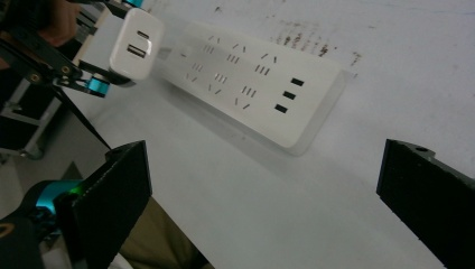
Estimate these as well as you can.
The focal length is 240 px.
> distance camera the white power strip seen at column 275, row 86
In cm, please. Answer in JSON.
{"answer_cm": 22.7}
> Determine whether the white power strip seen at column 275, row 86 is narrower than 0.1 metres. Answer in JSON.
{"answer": true}
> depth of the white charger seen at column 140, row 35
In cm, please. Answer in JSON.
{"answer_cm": 16.7}
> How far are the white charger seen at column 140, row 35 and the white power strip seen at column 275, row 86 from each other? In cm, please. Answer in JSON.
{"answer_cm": 12.1}
